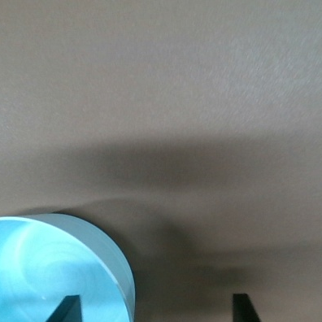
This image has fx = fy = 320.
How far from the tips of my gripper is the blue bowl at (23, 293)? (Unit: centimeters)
11.3 centimeters away.
